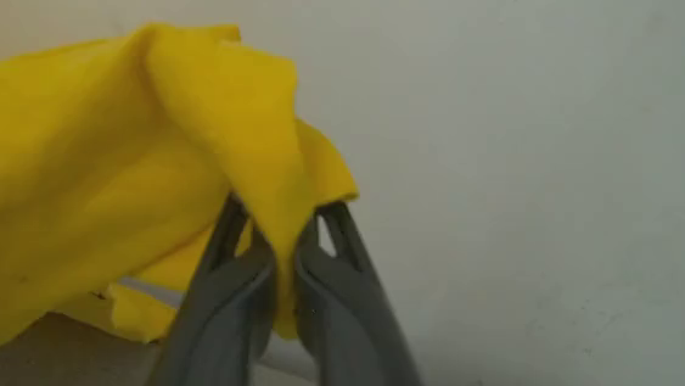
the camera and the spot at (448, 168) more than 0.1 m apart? Yes
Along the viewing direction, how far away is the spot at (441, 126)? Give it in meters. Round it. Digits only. 0.30
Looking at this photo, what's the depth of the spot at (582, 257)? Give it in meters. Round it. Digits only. 0.35
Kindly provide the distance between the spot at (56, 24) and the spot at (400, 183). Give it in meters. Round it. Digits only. 0.20
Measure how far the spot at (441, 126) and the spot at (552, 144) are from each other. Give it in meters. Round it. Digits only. 0.05
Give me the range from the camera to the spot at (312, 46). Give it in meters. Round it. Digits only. 0.28
